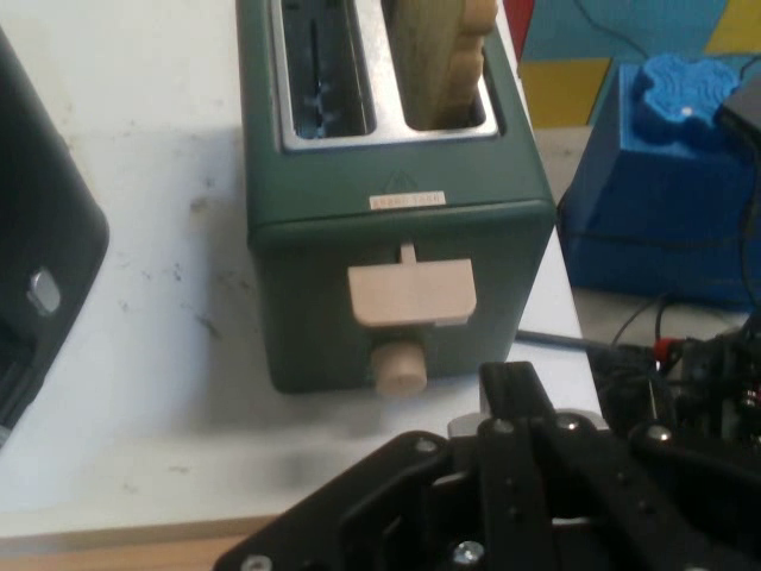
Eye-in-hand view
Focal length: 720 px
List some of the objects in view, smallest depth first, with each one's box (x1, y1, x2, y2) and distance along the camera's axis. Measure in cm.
1. green toaster: [238, 0, 555, 395]; 29.6 cm
2. wooden toast slice: [389, 0, 497, 131]; 32.9 cm
3. blue plastic box: [560, 56, 754, 307]; 92.7 cm

